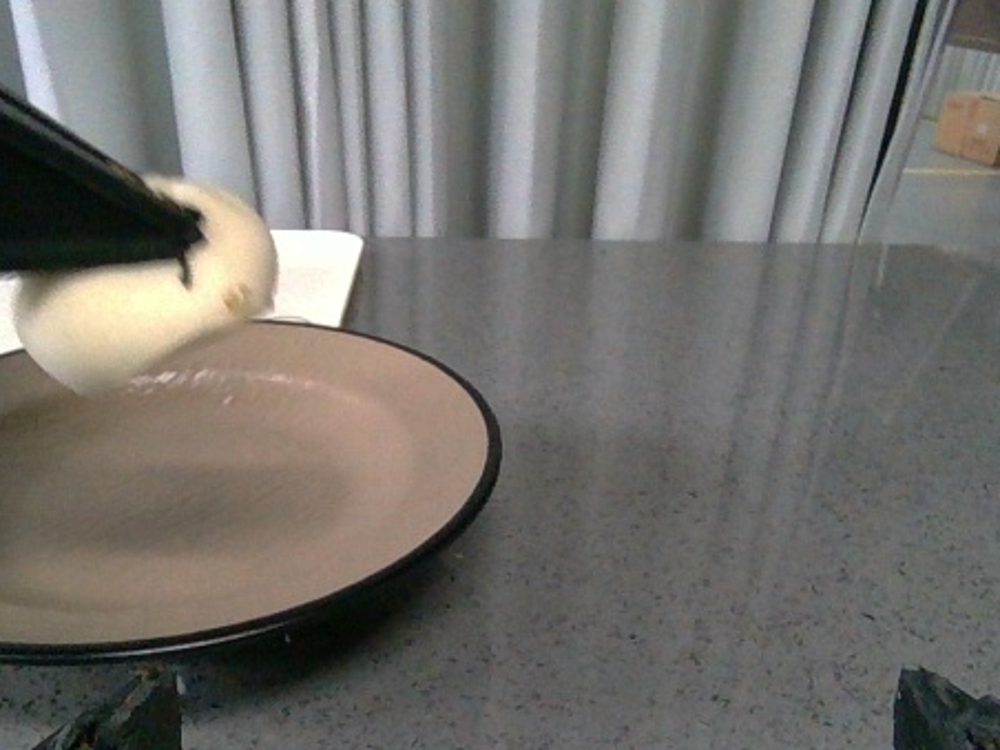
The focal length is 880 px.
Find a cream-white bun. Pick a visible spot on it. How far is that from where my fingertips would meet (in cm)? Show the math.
Where the fingertips would meet: at (516, 695), depth ≈ 10.0 cm
Cream-white bun: at (96, 326), depth ≈ 19.9 cm
Forward = object depth − fingertip depth = 19.9 − 10.0 = 9.9 cm
Right of the fingertips ≈ -8.7 cm
Down from the fingertips ≈ -6.1 cm
Total distance = √(forward² + right² + down²) = √(9.9² + (-8.7)² + (-6.1)²) = 14.5 cm
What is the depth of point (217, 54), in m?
0.635
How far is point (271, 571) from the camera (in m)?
0.282
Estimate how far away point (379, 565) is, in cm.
23.7
